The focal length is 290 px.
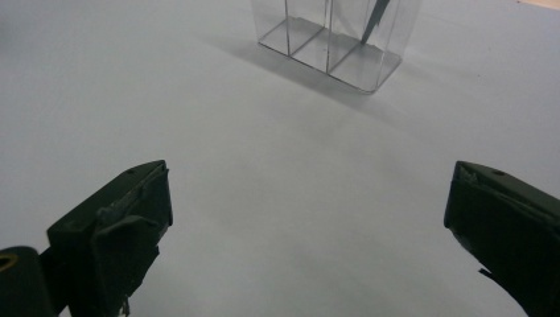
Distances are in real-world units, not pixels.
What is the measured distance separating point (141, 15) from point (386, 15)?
282 millimetres

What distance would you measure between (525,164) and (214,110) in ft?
0.740

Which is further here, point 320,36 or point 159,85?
point 159,85

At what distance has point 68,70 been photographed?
0.930ft

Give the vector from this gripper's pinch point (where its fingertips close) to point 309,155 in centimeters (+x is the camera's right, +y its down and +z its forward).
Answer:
(1.3, -0.9, 9.3)

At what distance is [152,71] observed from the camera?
0.891ft

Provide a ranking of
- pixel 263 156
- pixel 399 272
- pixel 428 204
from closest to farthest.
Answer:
pixel 399 272 < pixel 428 204 < pixel 263 156

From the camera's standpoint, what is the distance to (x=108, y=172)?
0.696 feet

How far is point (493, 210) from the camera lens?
72 mm

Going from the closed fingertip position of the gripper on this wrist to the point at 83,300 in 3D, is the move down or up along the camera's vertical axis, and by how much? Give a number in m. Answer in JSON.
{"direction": "down", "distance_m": 0.024}

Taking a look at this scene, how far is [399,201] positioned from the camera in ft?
0.592

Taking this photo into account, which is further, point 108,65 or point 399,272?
point 108,65

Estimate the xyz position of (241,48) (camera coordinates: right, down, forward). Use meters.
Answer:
(-0.037, -0.107, 0.280)

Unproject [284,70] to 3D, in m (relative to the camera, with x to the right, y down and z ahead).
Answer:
(0.005, -0.078, 0.257)

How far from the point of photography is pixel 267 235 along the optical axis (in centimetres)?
17.5

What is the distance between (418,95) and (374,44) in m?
0.062

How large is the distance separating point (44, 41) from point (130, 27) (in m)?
0.095

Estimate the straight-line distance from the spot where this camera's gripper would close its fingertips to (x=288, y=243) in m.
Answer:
0.074

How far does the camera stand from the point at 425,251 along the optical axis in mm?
163

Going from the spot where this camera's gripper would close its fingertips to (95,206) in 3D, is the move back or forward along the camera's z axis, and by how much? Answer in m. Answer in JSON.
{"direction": "back", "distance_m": 0.048}

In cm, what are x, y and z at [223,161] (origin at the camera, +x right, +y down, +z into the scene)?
(-4.0, 0.3, 20.9)

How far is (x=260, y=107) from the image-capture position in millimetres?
235

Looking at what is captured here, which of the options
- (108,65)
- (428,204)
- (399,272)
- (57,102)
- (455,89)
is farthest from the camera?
(108,65)

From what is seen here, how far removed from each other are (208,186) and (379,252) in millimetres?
117

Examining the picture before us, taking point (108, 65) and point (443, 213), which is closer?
point (443, 213)

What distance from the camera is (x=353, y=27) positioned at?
19.6cm

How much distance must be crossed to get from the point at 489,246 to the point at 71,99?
0.316 meters
